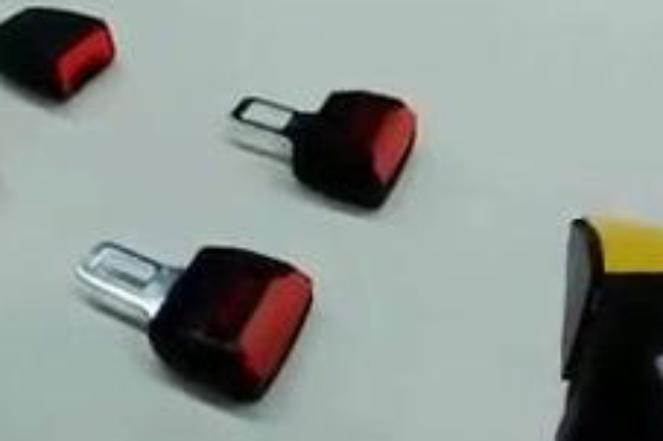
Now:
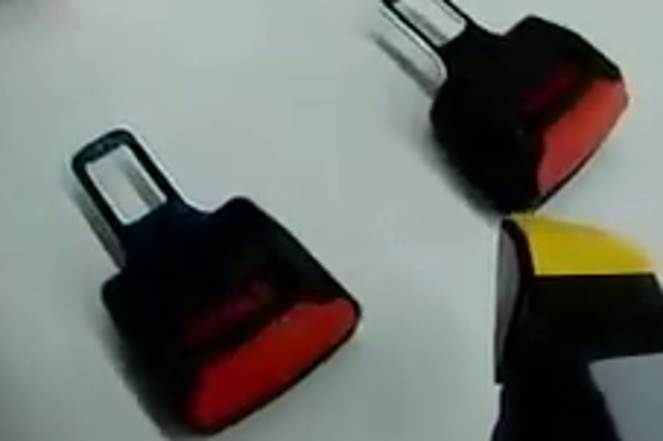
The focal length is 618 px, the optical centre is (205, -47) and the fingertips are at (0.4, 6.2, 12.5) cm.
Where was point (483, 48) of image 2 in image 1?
[310, 122]
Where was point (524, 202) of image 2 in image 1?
[378, 198]
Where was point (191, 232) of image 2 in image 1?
[186, 272]
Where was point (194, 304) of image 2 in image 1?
[214, 305]
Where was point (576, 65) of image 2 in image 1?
[375, 105]
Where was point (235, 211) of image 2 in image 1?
[206, 255]
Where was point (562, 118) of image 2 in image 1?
[378, 135]
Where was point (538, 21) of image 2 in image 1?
[339, 94]
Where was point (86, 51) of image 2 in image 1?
[41, 210]
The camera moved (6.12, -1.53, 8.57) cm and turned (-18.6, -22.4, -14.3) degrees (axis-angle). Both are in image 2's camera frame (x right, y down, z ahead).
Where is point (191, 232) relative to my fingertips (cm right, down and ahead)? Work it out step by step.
In image 1: (186, 272)
Lens distortion: too large to triangulate
Estimated depth ≈ 14.1 cm
Right of the camera ≈ -0.4 cm
Down from the camera ≈ 6.9 cm
From the fingertips = (right, down, depth) − fingertips = (-0.4, 6.9, 14.1) − (0.4, 6.2, 12.5) = (-0.8, 0.7, 1.6) cm
Between the fingers? no
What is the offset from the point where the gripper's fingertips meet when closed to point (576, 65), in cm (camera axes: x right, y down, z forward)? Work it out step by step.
In image 1: (375, 105)
Lens distortion: noticeable, but triangulation still works here
Corrected for the turn = (375, 105) rotated by (18.6, 22.4, 14.3) degrees = (640, -13)
Shift in y = -13 − 65 = -78 px
Pixels from centre = -13 − (-47) = 34 px
Depth = (focal length × move down − pixels from centre × move ahead) / shift = (618 × (-1.53) − 34 × 8.57) / (-78) = (-945.54 − 291.38) / (-78) = -1236.92 / (-78) = 15.9 cm
Right of the camera ≈ 11.1 cm
Down from the camera ≈ 3.4 cm
From the fingertips = (right, down, depth) − fingertips = (11.1, 3.4, 15.9) − (0.4, 6.2, 12.5) = (10.7, -2.8, 3.4) cm
Between the fingers? no
